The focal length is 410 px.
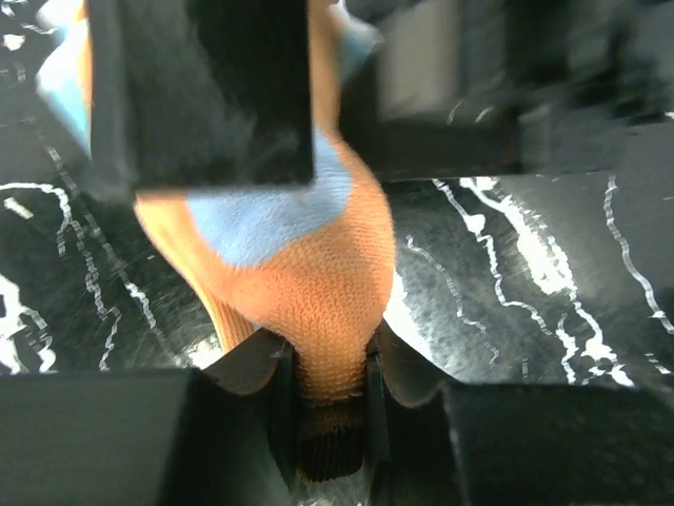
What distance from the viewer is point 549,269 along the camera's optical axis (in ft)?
0.529

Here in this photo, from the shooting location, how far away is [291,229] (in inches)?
3.67

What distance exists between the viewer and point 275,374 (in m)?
0.079

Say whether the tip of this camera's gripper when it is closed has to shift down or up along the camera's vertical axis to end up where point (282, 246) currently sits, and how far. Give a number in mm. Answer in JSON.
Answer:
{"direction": "up", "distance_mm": 22}

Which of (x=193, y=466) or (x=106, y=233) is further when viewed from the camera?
(x=106, y=233)

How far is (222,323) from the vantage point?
5.04 inches

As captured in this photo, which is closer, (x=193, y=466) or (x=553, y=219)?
(x=193, y=466)

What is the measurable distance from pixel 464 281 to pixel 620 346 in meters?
0.068

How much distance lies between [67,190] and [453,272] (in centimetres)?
15.3

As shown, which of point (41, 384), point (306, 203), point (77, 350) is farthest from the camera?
point (77, 350)

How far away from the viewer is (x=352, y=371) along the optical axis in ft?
0.312

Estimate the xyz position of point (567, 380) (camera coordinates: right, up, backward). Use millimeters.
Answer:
(90, -48, -160)

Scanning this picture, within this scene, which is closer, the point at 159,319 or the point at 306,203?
the point at 306,203

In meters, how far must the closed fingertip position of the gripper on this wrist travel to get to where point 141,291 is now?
0.074

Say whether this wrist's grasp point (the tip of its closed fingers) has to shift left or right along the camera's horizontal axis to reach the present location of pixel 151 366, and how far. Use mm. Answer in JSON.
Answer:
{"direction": "left", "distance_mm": 70}

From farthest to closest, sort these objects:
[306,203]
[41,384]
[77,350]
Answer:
[77,350] > [306,203] > [41,384]

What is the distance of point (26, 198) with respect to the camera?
0.513 feet

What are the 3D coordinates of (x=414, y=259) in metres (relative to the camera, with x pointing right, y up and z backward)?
(0.029, -0.001, -0.160)

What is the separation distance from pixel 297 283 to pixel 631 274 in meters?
0.144

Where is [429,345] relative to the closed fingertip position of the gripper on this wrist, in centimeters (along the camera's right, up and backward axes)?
(3.7, -1.5, -1.0)

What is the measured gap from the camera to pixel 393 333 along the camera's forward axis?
109 millimetres

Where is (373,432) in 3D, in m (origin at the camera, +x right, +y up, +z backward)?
(0.007, -0.037, -0.086)

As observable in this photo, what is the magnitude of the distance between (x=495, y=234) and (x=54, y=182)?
17.3cm

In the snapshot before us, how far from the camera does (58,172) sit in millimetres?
157

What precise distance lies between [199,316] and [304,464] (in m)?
0.079

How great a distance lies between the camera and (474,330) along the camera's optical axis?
0.524 ft
